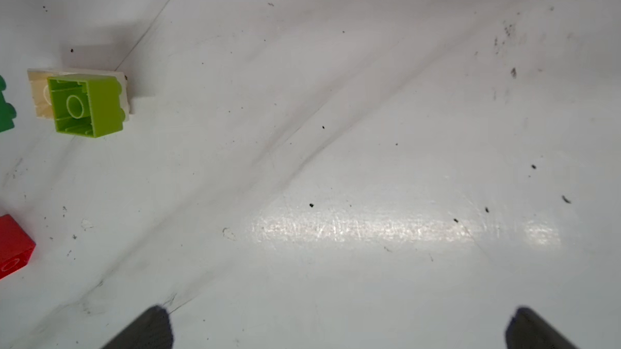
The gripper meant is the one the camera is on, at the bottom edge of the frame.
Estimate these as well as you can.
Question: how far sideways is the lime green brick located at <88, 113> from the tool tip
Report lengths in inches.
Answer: left by 6.0 inches

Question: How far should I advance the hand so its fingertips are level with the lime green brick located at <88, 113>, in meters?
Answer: about 0.128 meters

